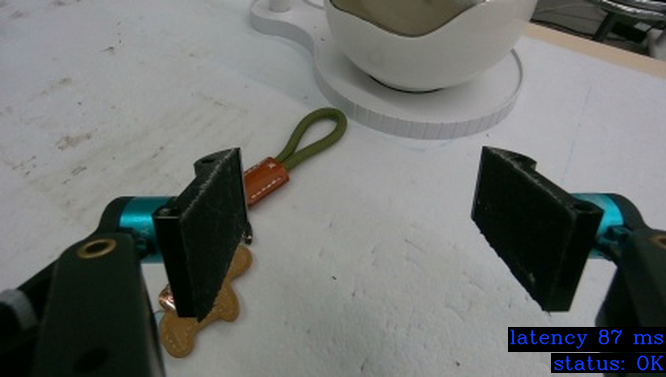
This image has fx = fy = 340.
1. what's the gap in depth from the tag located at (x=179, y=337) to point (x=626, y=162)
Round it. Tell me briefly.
About 8 centimeters.
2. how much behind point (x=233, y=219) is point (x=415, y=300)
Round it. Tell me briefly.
Around 7 centimeters, I think.
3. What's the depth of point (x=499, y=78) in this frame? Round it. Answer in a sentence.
It's 26 centimeters away.
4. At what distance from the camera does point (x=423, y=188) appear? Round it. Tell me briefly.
Approximately 21 centimeters.
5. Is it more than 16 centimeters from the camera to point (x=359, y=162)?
Yes
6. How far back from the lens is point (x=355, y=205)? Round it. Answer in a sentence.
Its depth is about 20 centimeters.
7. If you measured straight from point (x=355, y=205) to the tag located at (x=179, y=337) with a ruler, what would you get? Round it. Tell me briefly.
11 centimeters or so.
